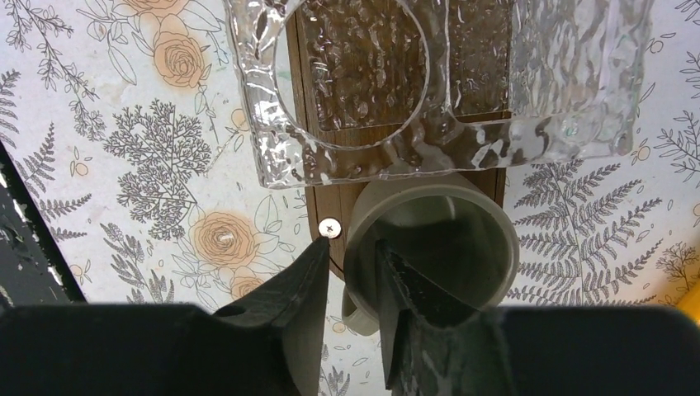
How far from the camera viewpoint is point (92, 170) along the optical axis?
0.206 metres

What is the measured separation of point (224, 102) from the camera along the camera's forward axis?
0.191 metres

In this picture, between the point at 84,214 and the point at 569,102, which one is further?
the point at 84,214

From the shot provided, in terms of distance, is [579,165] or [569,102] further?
[579,165]

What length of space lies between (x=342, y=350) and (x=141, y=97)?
0.205m

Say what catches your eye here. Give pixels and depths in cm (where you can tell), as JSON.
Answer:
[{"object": "grey cup", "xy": [449, 240], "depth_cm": 17.3}, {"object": "clear holder", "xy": [562, 74]}]

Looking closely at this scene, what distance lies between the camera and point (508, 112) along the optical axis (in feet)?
0.531

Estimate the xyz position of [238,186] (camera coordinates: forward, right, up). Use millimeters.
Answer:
(209, -67, 9)

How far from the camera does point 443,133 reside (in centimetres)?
8.8

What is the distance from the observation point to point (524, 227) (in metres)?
0.217

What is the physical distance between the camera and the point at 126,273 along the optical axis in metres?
0.233

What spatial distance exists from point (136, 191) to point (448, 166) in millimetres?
195

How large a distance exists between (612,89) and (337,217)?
0.423ft

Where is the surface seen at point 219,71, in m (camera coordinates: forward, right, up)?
(0.185, -0.070, 0.068)

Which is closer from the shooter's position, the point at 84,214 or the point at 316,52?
the point at 316,52

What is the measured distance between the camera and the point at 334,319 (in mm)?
245

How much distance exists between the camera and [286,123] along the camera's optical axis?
8.9 cm

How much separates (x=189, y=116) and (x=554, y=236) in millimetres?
226
